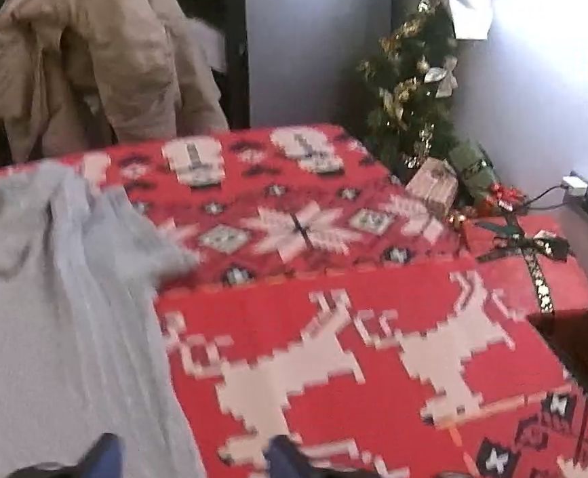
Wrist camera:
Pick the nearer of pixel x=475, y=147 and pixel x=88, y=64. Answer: Pixel x=88, y=64.
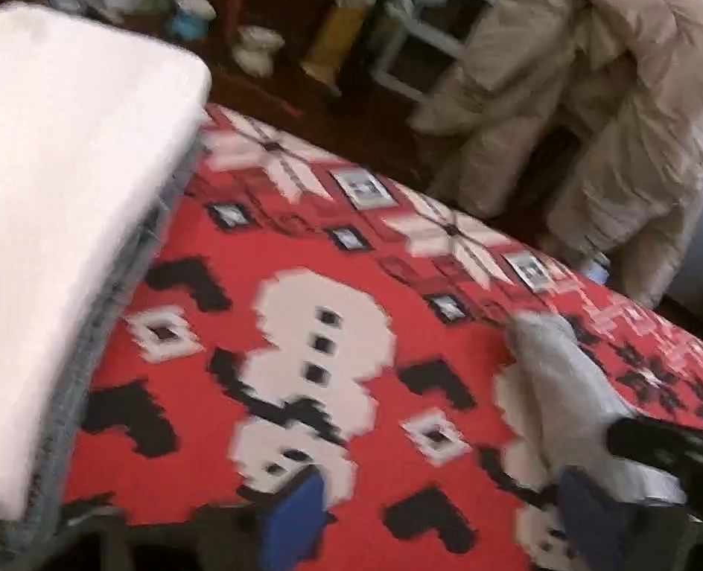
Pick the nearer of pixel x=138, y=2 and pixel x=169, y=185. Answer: Pixel x=169, y=185.
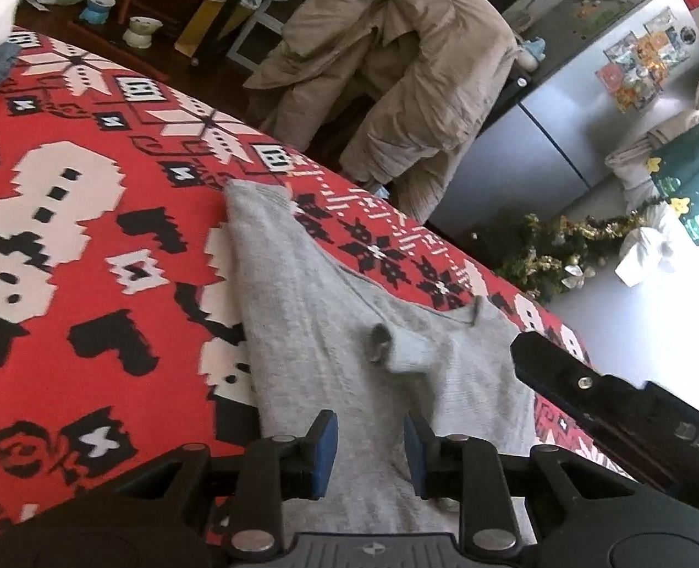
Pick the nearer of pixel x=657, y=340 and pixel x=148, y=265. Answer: Pixel x=148, y=265.
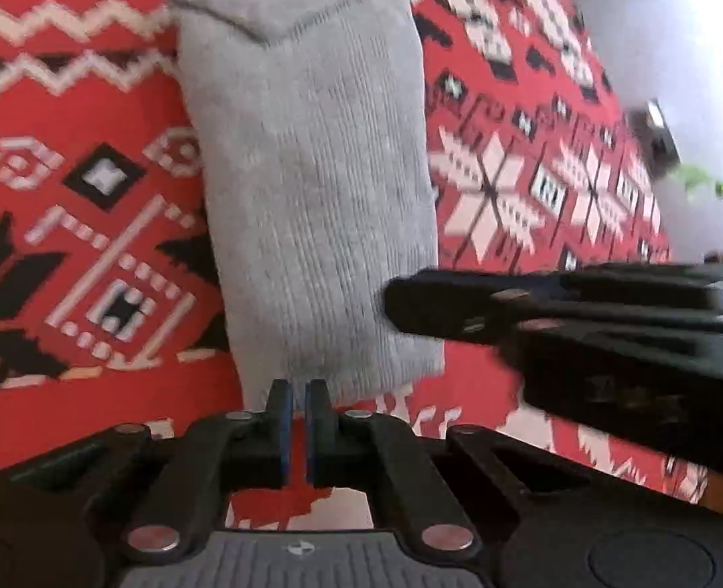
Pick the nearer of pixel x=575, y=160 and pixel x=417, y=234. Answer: Pixel x=417, y=234.
